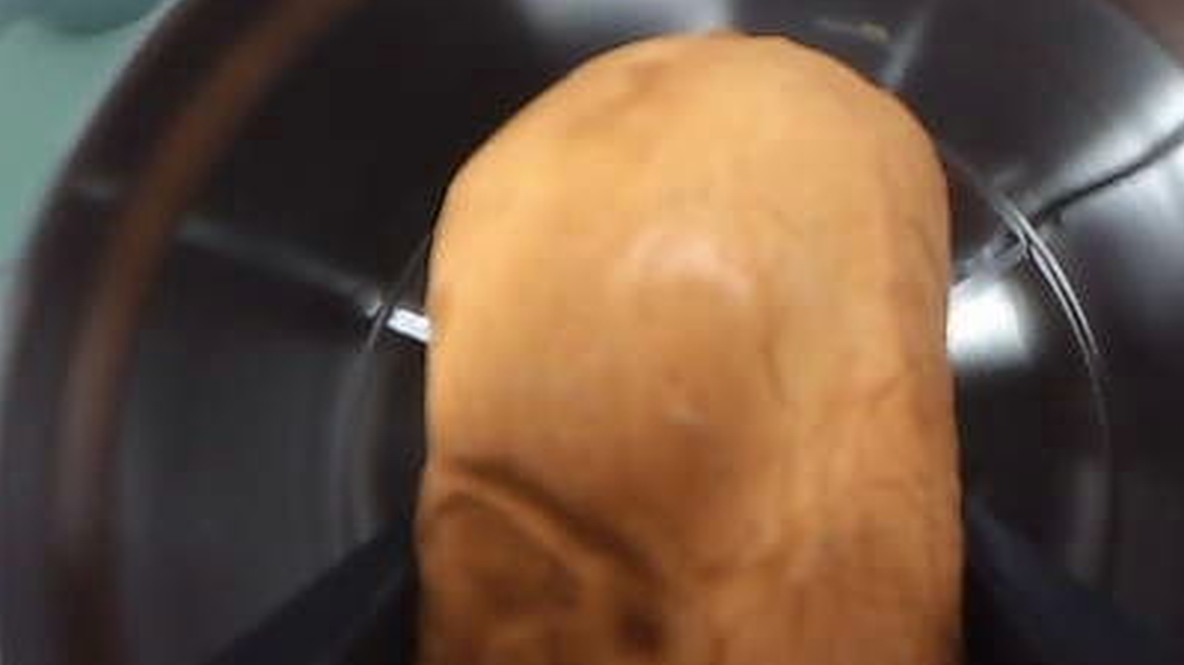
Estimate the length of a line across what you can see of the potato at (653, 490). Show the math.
Physical span ~ 4.3 cm
Opposite edges: (423, 493), (957, 488)
Apparent span = sqrt((957 - 423)**2 + (493 - 488)**2) = 534 px
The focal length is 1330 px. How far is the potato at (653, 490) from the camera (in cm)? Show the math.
Distance = focal length * physical span / apparent span = 1330 * 4.3 / 534 = 10.7 cm
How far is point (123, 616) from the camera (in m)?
0.146
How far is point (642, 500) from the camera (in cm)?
10.1
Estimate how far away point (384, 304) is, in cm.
18.1
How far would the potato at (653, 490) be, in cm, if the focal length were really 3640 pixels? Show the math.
Distance = focal length * physical span / apparent span = 3640 * 4.3 / 534 = 29.3 cm
